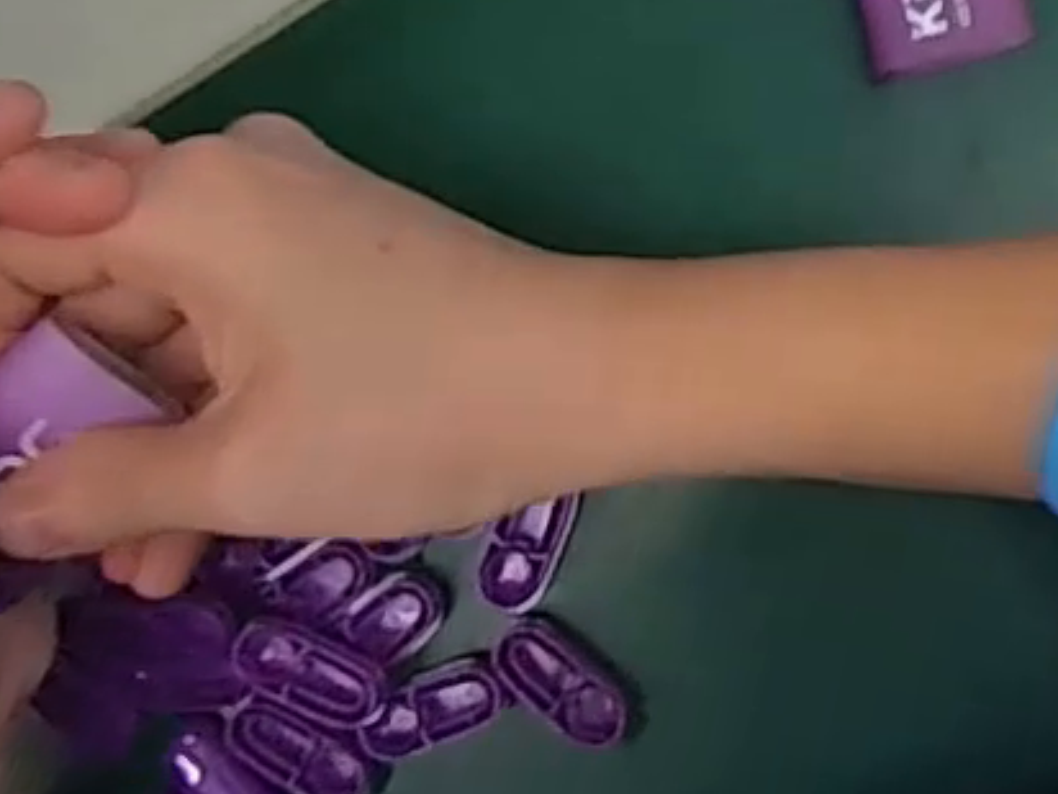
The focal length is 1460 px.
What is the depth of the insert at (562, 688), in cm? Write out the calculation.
Edges: (505, 633), (625, 736)
Physical size ≈ 3.5 cm
Apparent size = √((625 - 505)² + (736 - 633)²) = 158 px
Depth = focal length × physical size / apparent size = 1460 × 3.5 / 158 = 32.3 cm
